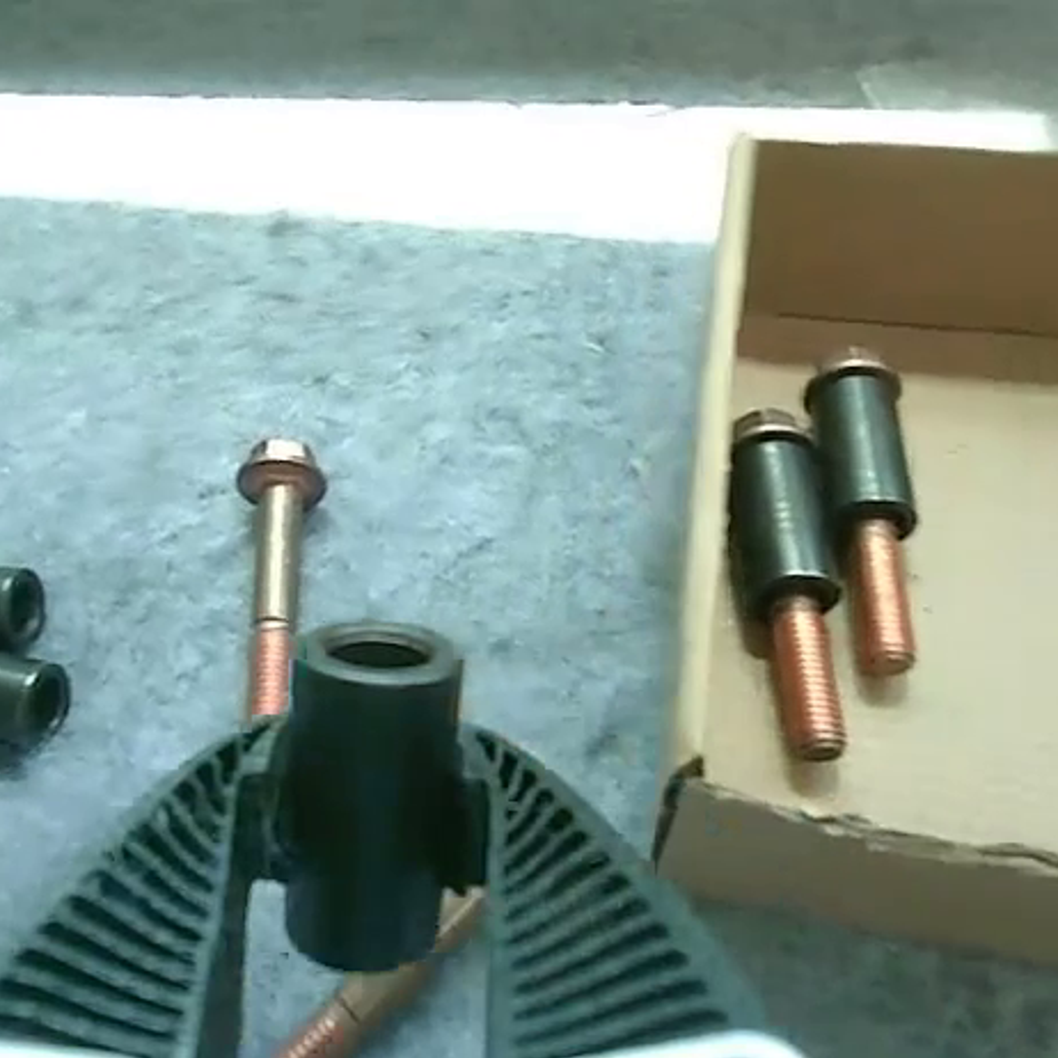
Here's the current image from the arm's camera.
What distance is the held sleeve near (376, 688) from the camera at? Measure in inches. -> 4.3 in
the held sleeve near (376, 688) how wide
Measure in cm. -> 2.1 cm
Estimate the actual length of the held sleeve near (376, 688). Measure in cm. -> 3.9 cm
